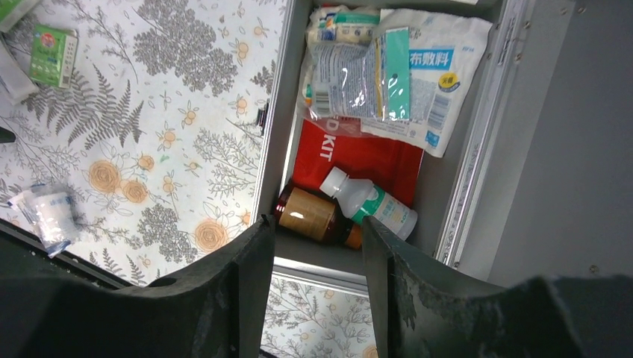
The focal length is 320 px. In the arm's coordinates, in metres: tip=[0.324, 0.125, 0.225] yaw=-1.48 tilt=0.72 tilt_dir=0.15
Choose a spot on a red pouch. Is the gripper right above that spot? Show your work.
Red pouch: at (378, 159)
Going straight down, the gripper lands at: (330, 171)
Gap right in the picture ≈ 0.051 m
Gap up in the picture ≈ 0.010 m
Picture right, in the arm's axes = (cos(yaw), sin(yaw)) = (cos(-1.48), sin(-1.48)) = (0.091, -0.996)
Picture up, in the arm's axes = (-sin(yaw), cos(yaw)) = (0.996, 0.091)
Move = gap right × picture right + gap up × picture up = 0.051 × (0.091, -0.996) + 0.010 × (0.996, 0.091) = (0.015, -0.050) m
New position = tip + move = (0.324, 0.125) + (0.015, -0.050) = (0.339, 0.075) m
Distance to move = √(0.015² + (-0.050)²) = 0.052 m
Lined up (within 0.02 m)? 0.052 ≥ 0.02, so no
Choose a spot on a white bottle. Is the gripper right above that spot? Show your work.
White bottle: at (363, 199)
Going straight down, the gripper lands at: (330, 171)
Gap right in the picture ≈ 0.034 m
Gap up in the picture ≈ -0.025 m
Picture right, in the arm's axes = (cos(yaw), sin(yaw)) = (cos(-1.48), sin(-1.48)) = (0.091, -0.996)
Picture up, in the arm's axes = (-sin(yaw), cos(yaw)) = (0.996, 0.091)
Move = gap right × picture right + gap up × picture up = 0.034 × (0.091, -0.996) + (-0.025) × (0.996, 0.091) = (-0.022, -0.036) m
New position = tip + move = (0.324, 0.125) + (-0.022, -0.036) = (0.302, 0.089) m
Distance to move = √((-0.022)² + (-0.036)²) = 0.042 m
Lined up (within 0.02 m)? 0.042 ≥ 0.02, so no
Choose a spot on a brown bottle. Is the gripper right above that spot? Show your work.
Brown bottle: at (308, 214)
Going straight down, the gripper lands at: (330, 171)
Gap right in the picture ≈ -0.022 m
Gap up in the picture ≈ -0.043 m
Picture right, in the arm's axes = (cos(yaw), sin(yaw)) = (cos(-1.48), sin(-1.48)) = (0.091, -0.996)
Picture up, in the arm's axes = (-sin(yaw), cos(yaw)) = (0.996, 0.091)
Move = gap right × picture right + gap up × picture up = -0.022 × (0.091, -0.996) + (-0.043) × (0.996, 0.091) = (-0.045, 0.018) m
New position = tip + move = (0.324, 0.125) + (-0.045, 0.018) = (0.279, 0.143) m
Distance to move = √((-0.045)² + 0.018²) = 0.048 m
Lined up (within 0.02 m)? 0.048 ≥ 0.02, so no
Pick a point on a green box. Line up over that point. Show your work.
Green box: at (54, 51)
Going straight down, the gripper lands at: (330, 171)
Gap right in the picture ≈ -0.298 m
Gap up in the picture ≈ 0.130 m
Picture right, in the arm's axes = (cos(yaw), sin(yaw)) = (cos(-1.48), sin(-1.48)) = (0.091, -0.996)
Picture up, in the arm's axes = (-sin(yaw), cos(yaw)) = (0.996, 0.091)
Move = gap right × picture right + gap up × picture up = -0.298 × (0.091, -0.996) + 0.130 × (0.996, 0.091) = (0.102, 0.309) m
New position = tip + move = (0.324, 0.125) + (0.102, 0.309) = (0.426, 0.434) m
Distance to move = √(0.102² + 0.309²) = 0.325 m
Lined up before moving (within 0.02 m)? 0.325 ≥ 0.02, so no
